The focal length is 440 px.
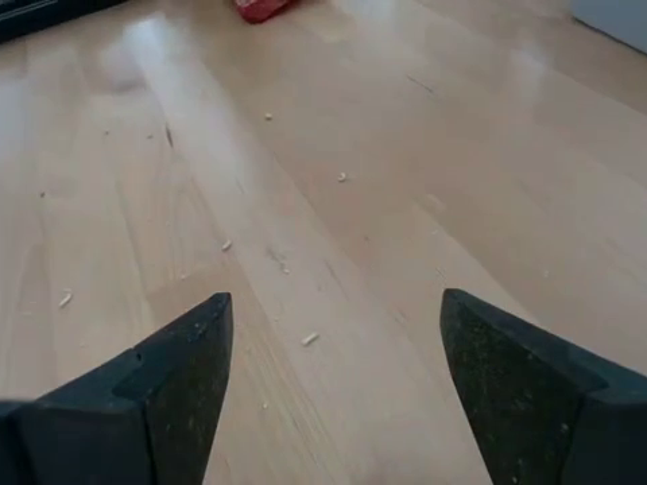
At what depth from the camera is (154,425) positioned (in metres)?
0.061

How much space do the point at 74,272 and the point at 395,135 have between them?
0.196 metres

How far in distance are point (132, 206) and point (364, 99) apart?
16.4 cm

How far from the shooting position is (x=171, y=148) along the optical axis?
11.07 inches

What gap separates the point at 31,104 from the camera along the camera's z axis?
345mm

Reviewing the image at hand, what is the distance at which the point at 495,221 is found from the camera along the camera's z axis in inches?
8.48

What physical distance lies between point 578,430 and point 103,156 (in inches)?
11.78

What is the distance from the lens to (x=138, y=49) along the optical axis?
1.271 ft

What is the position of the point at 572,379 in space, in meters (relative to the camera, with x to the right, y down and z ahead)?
(0.036, 0.020, 0.066)

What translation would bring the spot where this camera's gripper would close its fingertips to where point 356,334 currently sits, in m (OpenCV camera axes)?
(0.010, 0.020, 0.073)

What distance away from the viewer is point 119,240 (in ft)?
0.760

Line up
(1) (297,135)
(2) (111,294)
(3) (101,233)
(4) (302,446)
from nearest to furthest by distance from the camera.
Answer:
(4) (302,446)
(2) (111,294)
(3) (101,233)
(1) (297,135)

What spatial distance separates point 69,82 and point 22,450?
40.9 centimetres

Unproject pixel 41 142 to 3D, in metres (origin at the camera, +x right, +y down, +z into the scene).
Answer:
(-0.207, -0.074, 0.305)

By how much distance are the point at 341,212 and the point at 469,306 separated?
13.8 centimetres

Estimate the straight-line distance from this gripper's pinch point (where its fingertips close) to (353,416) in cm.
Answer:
6.9

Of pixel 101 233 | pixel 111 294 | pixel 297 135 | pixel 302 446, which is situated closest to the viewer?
pixel 302 446

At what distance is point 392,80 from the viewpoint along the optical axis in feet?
1.006

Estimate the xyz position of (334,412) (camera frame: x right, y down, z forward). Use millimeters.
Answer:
(4, 63, 163)

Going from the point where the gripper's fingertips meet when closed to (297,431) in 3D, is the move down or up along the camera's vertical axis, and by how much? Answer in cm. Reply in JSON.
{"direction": "down", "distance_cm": 5.1}

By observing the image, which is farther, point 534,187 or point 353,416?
point 534,187

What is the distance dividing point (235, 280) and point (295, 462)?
87 millimetres

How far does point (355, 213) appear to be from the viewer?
8.98 inches

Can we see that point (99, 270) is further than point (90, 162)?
No

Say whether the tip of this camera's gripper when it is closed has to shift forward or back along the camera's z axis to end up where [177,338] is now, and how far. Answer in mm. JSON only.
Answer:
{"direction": "back", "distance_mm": 32}

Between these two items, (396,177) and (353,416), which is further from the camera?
(396,177)

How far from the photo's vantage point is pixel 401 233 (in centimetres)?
21.6
